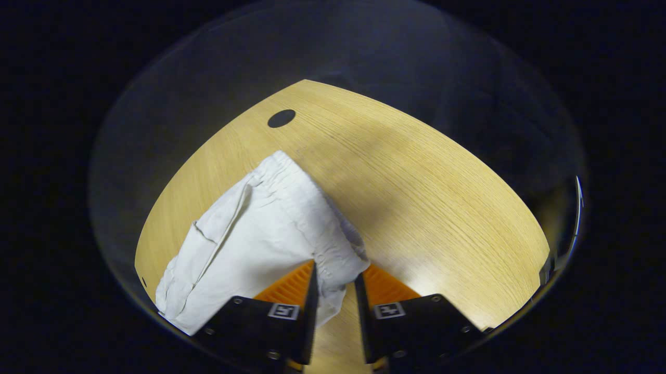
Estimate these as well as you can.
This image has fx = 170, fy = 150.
> Between pixel <263, 194> and pixel <389, 266>, which is at greater depth?
pixel <263, 194>
> From this vantage point, how far off is pixel <384, 276>? Use meters.
0.107
> If I drew a straight line from pixel <471, 235> to pixel <306, 127>, how long would it be? Use meters.
0.295
> how far is pixel <389, 266> from pixel <384, 276> in real life
Use meters.
0.043
